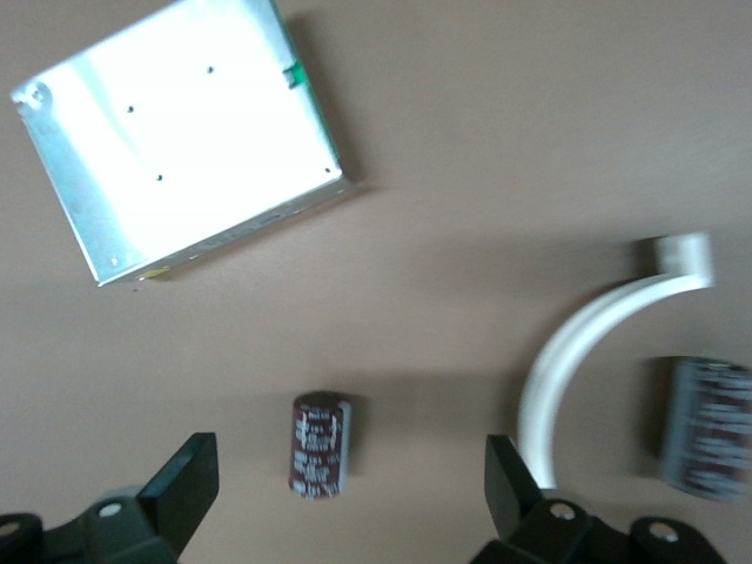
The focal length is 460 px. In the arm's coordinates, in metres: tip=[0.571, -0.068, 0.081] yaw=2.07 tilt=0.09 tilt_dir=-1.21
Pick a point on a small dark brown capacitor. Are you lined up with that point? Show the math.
Small dark brown capacitor: at (320, 444)
Spot straight below the gripper: (375, 389)
Error right in the image ≈ -0.026 m
Error up in the image ≈ -0.021 m
Image right, in the arm's axes = (cos(yaw), sin(yaw)) = (cos(2.07), sin(2.07)) = (-0.479, 0.878)
Image up, in the arm's axes = (-sin(yaw), cos(yaw)) = (-0.878, -0.479)
Move = error right * image right + error up * image up = -0.026 * (-0.479, 0.878) + (-0.021) * (-0.878, -0.479) = (0.031, -0.013) m
Target = tip + move = (0.571, -0.068) + (0.031, -0.013) = (0.602, -0.081) m
Distance to move = sqrt(0.031^2 + (-0.013)^2) = 0.034 m
Lined up (within 0.02 m)? 0.034 >= 0.02, so no
